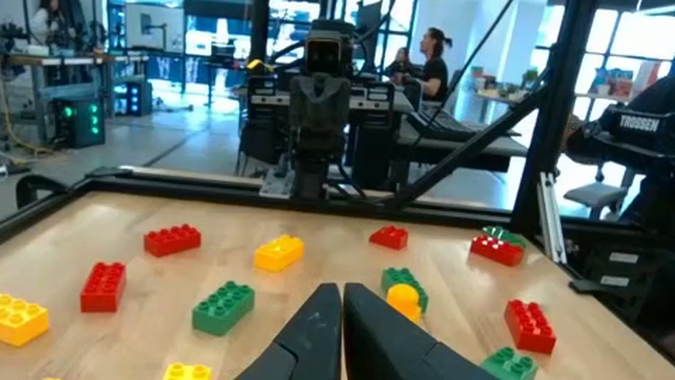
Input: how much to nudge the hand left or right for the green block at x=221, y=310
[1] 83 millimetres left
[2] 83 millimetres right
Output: [1]
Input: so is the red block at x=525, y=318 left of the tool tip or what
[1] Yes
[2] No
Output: [2]
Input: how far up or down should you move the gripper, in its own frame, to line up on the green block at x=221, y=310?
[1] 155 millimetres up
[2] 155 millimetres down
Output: [2]
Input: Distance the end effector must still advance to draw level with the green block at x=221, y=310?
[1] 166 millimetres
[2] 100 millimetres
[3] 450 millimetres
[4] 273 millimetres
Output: [4]
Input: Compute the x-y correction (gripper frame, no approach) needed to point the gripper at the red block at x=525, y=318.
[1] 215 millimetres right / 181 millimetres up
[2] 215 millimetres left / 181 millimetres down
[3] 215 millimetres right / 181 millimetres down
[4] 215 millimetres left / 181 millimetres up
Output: [3]
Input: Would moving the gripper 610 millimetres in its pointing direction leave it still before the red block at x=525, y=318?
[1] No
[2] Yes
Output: [1]
